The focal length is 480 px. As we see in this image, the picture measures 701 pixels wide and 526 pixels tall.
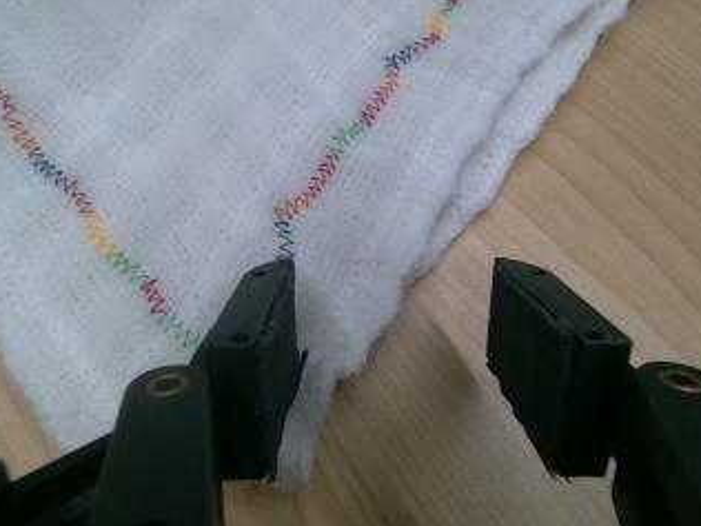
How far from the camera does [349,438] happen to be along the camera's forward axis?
0.349 ft

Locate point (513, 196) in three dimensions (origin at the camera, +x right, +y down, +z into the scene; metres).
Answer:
(0.046, -0.019, 0.136)

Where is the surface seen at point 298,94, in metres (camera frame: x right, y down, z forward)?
(-0.015, -0.048, 0.136)

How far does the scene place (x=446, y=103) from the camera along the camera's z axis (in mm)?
140

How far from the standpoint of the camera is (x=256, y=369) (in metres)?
0.066

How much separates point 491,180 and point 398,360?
5.7cm

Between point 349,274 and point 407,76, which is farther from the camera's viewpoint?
point 407,76

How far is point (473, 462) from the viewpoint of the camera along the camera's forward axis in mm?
107

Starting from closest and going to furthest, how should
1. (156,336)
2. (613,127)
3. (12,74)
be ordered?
(156,336) < (12,74) < (613,127)

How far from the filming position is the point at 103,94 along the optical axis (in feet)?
0.392

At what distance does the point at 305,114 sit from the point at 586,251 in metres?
0.086

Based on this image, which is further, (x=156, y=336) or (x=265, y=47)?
(x=265, y=47)

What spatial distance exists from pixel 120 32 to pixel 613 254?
0.152m

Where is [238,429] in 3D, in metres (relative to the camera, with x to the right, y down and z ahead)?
(-0.016, 0.024, 0.068)

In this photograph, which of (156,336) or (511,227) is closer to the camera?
(156,336)

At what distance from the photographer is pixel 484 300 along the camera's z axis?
122 millimetres

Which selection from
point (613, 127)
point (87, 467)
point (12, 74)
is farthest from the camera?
point (613, 127)

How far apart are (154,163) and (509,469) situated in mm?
106

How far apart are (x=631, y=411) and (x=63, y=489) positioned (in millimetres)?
73

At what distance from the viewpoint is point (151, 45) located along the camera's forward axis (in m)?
0.136

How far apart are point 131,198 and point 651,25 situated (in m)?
0.183

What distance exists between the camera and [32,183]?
103mm

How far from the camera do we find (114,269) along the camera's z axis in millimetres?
98
